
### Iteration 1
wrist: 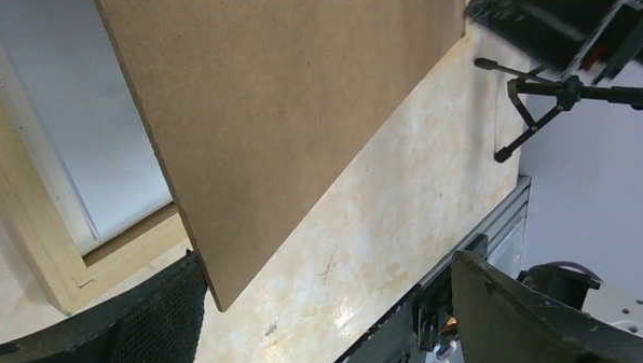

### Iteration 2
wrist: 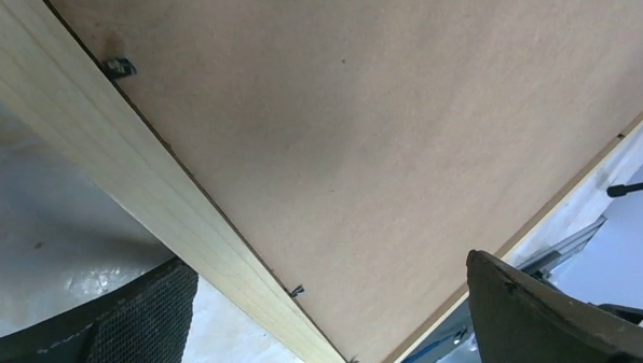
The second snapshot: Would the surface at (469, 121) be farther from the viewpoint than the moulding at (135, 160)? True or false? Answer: True
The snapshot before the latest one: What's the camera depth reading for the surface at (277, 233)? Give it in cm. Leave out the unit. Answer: 18.4
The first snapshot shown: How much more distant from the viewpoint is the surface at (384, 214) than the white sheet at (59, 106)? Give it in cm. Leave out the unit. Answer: 22.7
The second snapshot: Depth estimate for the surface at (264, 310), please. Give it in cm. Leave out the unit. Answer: 18.4
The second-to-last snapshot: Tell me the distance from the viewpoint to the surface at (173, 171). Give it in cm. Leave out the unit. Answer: 12.7
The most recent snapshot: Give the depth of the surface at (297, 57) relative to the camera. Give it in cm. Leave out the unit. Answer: 12.7
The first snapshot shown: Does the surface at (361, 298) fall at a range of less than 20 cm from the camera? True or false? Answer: False
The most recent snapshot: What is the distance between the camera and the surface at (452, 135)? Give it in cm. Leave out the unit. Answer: 21.3
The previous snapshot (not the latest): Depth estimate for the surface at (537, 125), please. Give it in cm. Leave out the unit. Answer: 57.3
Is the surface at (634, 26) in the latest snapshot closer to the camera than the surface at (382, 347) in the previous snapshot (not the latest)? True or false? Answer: True
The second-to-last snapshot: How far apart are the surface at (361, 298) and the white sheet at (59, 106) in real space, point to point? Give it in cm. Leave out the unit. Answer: 29.4
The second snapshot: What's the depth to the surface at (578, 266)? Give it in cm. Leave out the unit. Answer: 82.5
